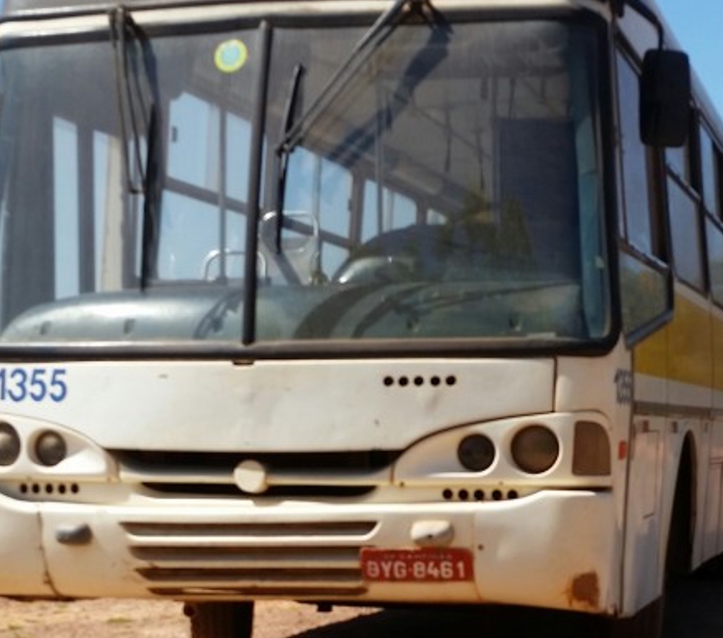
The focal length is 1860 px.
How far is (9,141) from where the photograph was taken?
25.1ft

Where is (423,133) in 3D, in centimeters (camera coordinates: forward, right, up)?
(728, 24, 73)

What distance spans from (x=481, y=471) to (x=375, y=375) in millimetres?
533

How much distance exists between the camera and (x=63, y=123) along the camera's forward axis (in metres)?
7.61

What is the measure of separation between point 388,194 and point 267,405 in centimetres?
93

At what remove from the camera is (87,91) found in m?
7.58

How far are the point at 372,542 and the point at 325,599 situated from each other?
1.51 ft

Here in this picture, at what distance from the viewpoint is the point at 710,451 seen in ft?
34.6

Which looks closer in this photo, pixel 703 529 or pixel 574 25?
pixel 574 25

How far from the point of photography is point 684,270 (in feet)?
31.5

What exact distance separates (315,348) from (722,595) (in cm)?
765

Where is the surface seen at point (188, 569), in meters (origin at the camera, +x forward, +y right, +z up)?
(7.10, -0.66, -0.96)

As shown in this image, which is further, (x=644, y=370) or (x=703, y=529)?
(x=703, y=529)

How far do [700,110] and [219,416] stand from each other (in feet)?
16.9

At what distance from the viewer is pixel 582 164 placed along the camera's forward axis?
7202 mm

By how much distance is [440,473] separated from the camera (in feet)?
22.7

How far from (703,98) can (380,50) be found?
477 centimetres

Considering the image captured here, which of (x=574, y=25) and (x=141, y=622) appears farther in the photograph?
(x=141, y=622)

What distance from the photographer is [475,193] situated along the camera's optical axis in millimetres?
7211

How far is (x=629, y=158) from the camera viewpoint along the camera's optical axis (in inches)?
310

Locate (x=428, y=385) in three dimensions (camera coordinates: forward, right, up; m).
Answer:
(6.93, 0.25, -0.25)
